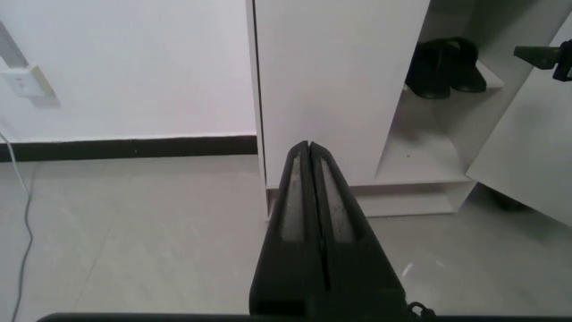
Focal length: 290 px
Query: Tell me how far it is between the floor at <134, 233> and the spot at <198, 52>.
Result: 348 millimetres
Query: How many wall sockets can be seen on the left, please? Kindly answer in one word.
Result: One
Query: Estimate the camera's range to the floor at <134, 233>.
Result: 531 millimetres
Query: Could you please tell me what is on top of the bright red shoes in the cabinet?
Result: The shoes are black, with nothing on top.
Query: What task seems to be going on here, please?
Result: Opening or closing a shoe cabinet
